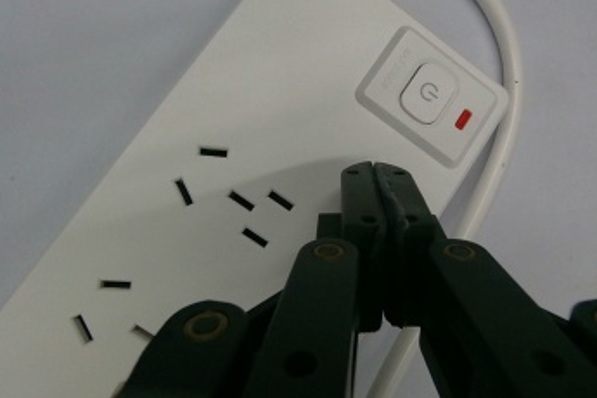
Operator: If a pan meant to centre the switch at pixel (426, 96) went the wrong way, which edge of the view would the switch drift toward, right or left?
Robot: Right
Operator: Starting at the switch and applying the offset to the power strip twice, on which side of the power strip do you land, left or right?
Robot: Left
